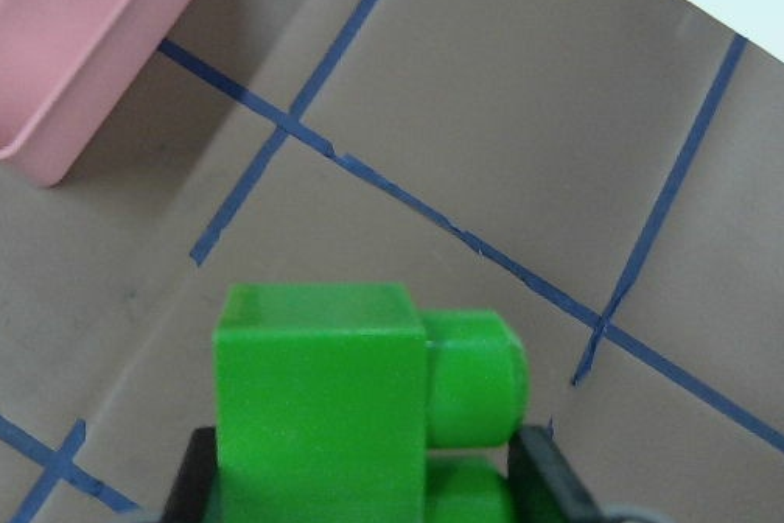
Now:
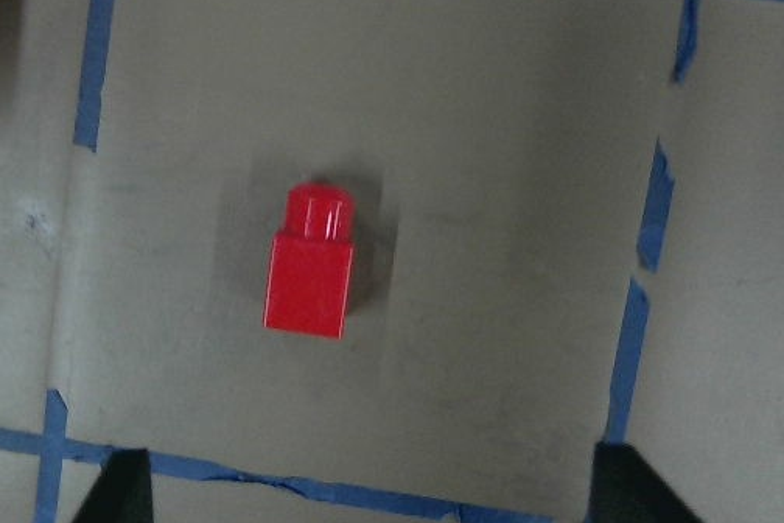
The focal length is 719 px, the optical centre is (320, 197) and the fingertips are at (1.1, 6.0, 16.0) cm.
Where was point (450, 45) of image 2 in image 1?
[448, 302]
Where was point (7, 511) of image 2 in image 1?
out of view
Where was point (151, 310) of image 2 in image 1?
[182, 391]
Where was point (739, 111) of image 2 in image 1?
[605, 420]
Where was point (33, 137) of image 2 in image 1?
[164, 239]
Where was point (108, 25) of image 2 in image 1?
[246, 193]
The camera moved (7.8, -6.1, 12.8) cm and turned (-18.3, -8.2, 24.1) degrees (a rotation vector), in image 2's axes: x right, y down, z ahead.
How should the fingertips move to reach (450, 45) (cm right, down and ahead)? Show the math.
In image 1: (448, 302)
Lens distortion: small
With the camera's turn undone = (448, 302) rotated by (18.3, 8.2, -24.1) degrees = (543, -12)
Disparity in x = 543 - 450 = 93 px
Pixels from centre = 543 - 320 = 223 px
Depth = (focal length · move right - pixels from centre · move ahead) / disparity = (719 · 7.8 - 223 · 12.8) / 93 = (5608.2 - 2854.4) / 93 = 2753.8 / 93 = 29.6 cm
Right of the camera = (x - centre x) · depth / focal length = (450 - 320) · 29.6 / 719 = 5.4 cm
Down from the camera = (y - centre y) · depth / focal length = (45 - 197) · 29.6 / 719 = -6.3 cm
From the fingertips = (right, down, depth) - fingertips = (5.4, -6.3, 29.6) - (1.1, 6.0, 16.0) = (4.3, -12.3, 13.6) cm
Between the fingers? no
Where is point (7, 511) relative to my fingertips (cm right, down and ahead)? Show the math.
In image 1: out of view, so can't triangulate
Estimated depth ≈ 32.4 cm
Right of the camera = (x - centre x) · depth / focal length = (7 - 320) · 32.4 / 719 = -14.1 cm
Down from the camera = (y - centre y) · depth / focal length = (511 - 197) · 32.4 / 719 = 14.1 cm
From the fingertips = (right, down, depth) - fingertips = (-14.1, 14.1, 32.4) - (1.1, 6.0, 16.0) = (-15.2, 8.1, 16.4) cm
Between the fingers? no
